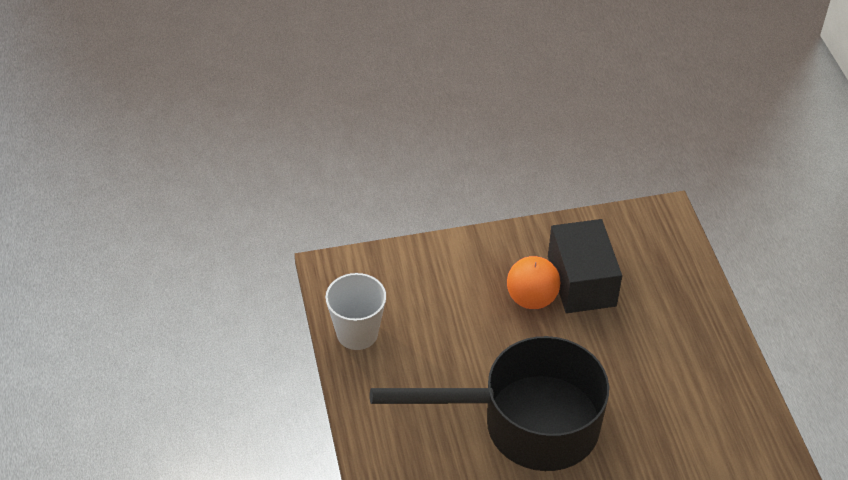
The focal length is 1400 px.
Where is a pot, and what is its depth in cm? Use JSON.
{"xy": [532, 399], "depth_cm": 204.9}
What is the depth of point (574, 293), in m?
2.125
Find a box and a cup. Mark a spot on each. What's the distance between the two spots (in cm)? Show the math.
Box: pixel (585, 265), depth ≈ 212.5 cm
Cup: pixel (356, 304), depth ≈ 212.9 cm
Difference in the image plane ≈ 35.4 cm
Depth difference = 212.9 − 212.5 = 0.4 cm
Distance = √(difference in the image plane² + depth difference²) = √(35.4² + 0.4²) = 35.4 cm
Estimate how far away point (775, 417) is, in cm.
203.7
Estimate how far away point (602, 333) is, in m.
2.136
